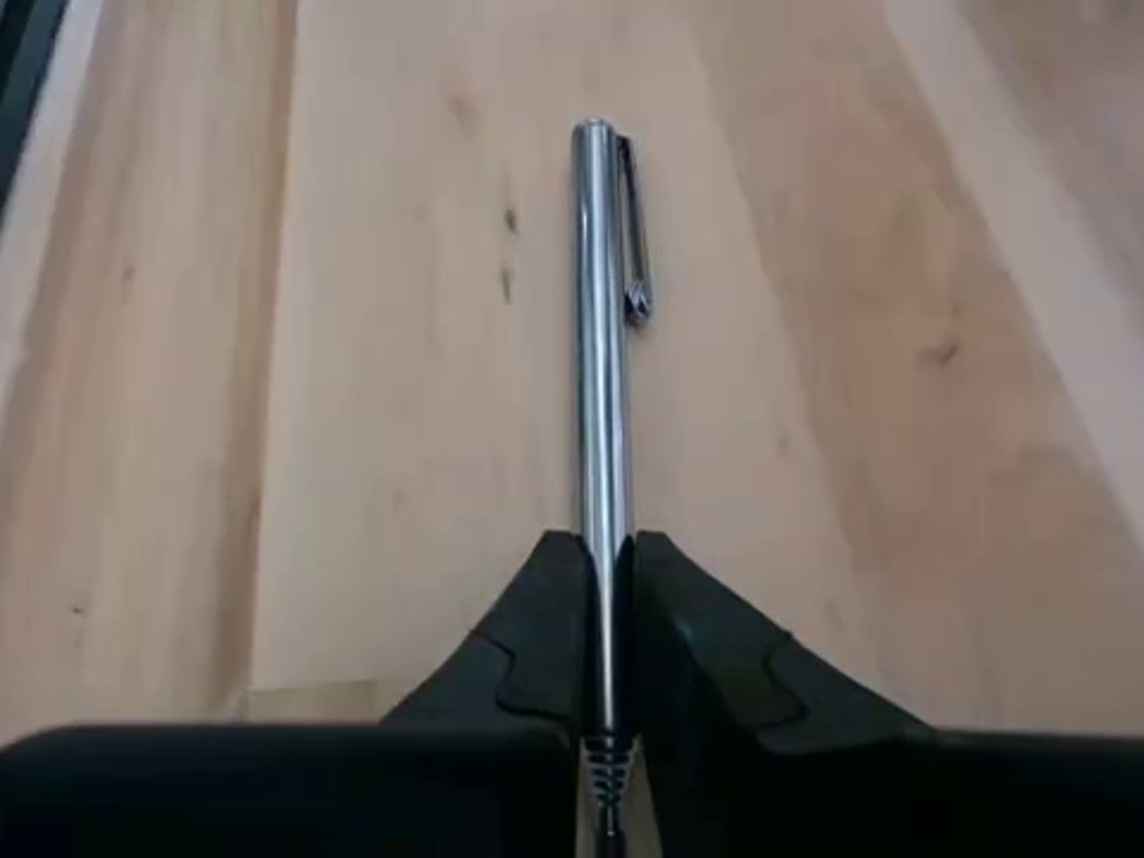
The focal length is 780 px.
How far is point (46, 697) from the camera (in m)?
0.083
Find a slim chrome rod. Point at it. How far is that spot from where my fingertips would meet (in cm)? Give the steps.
Where the fingertips would meet: pixel (608, 564), depth ~ 10.9 cm
Slim chrome rod: pixel (608, 222), depth ~ 10.8 cm
Ahead = object depth - fingertip depth = 10.8 - 10.9 = -0.1 cm
Right of the fingertips ~ 0.0 cm
Down from the fingertips ~ -4.8 cm
Total distance = sqrt(ahead**2 + right**2 + down**2) = sqrt((-0.1)**2 + 0.0**2 + (-4.8)**2) = 4.8 cm
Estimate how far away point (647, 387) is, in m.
0.101
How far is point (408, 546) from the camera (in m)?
0.092
